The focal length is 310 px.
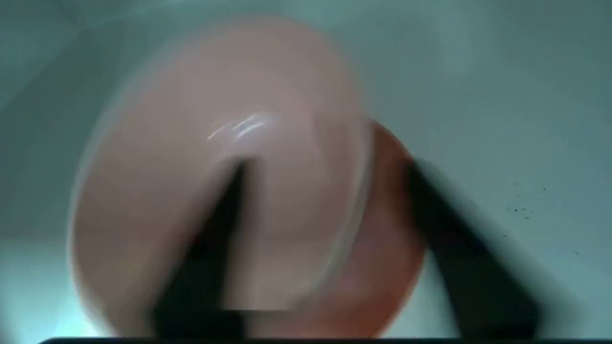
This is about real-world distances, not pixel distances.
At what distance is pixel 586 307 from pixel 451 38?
0.563 feet

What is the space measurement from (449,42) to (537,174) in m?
0.112

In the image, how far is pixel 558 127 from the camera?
0.151 metres

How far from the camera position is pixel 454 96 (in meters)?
0.183

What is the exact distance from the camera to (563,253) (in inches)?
4.84

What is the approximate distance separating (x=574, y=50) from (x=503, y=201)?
0.353 feet

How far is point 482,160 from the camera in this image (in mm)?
156

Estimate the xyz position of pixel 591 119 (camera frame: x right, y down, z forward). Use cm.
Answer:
(13.9, -2.7, 14.8)

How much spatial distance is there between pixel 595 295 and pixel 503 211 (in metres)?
0.041

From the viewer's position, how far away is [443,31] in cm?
21.7

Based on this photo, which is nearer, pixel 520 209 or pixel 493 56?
pixel 520 209

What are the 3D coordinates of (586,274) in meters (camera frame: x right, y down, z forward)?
(0.107, 0.038, 0.117)

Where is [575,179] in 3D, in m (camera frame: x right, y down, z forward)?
(0.120, 0.002, 0.136)

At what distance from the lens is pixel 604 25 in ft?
0.576

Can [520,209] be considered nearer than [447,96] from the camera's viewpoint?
Yes

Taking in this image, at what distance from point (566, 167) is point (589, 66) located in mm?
69

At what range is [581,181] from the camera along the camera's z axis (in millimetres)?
135

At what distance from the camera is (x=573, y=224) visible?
127 mm

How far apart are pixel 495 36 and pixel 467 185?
11.5 cm

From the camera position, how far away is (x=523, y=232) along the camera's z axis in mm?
132

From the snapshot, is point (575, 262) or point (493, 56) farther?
point (493, 56)
